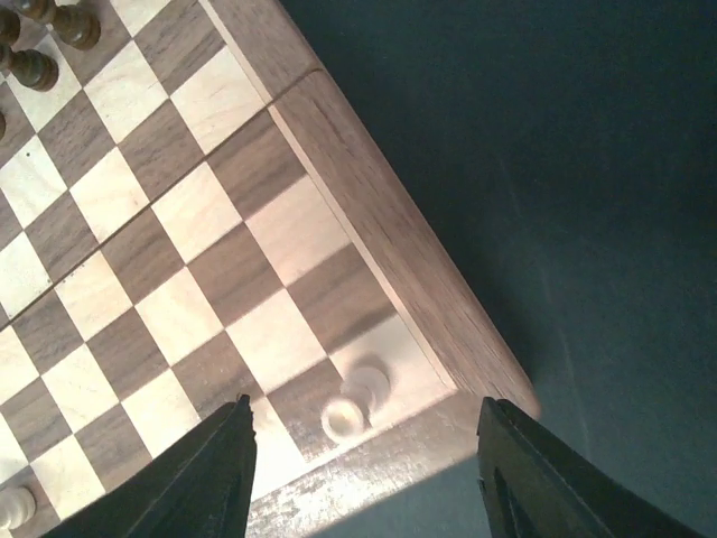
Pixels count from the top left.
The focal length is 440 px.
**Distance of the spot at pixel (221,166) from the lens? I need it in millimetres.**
It's about 166 mm away.

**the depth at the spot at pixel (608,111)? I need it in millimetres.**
It's about 155 mm away.

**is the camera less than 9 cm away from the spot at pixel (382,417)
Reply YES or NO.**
NO.

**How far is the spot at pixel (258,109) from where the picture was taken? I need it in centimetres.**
Looks like 16.1 cm.

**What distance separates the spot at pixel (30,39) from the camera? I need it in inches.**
7.3 in from the camera.

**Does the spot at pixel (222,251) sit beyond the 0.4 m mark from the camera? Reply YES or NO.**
NO.

